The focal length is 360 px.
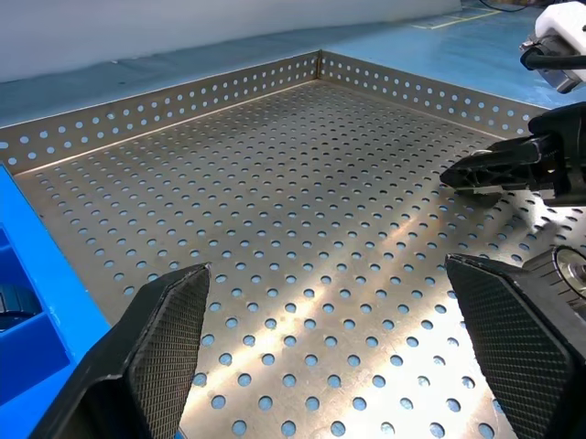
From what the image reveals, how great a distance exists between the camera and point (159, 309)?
0.245 feet

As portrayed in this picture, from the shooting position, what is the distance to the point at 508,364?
0.249 feet

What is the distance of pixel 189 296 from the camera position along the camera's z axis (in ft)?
0.298

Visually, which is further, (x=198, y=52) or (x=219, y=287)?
(x=198, y=52)

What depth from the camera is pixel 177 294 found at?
83 millimetres

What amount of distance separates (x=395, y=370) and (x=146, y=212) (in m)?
0.200

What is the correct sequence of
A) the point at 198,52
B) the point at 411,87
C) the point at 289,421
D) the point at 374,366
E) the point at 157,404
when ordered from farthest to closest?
the point at 198,52
the point at 411,87
the point at 374,366
the point at 289,421
the point at 157,404

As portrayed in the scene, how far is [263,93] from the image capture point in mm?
448

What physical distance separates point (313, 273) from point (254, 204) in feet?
0.272

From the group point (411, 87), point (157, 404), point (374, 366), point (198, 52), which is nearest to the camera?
point (157, 404)

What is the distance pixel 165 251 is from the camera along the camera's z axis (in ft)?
0.776

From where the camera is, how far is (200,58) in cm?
56.6

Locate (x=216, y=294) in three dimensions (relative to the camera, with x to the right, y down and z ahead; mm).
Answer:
(-45, 42, 208)

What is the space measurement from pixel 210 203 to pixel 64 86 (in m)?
0.339

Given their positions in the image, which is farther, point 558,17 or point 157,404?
point 558,17

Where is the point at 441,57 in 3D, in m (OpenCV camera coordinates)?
(0.252, -0.284, 0.609)

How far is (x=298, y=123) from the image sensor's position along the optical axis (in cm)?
39.2

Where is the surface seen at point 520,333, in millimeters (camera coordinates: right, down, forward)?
(45, 22, 71)

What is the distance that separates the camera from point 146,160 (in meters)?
0.325

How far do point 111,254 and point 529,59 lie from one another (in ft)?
0.977

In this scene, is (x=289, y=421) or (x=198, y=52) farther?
(x=198, y=52)

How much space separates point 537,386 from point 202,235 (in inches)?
8.35

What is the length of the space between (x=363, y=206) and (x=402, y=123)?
0.166m
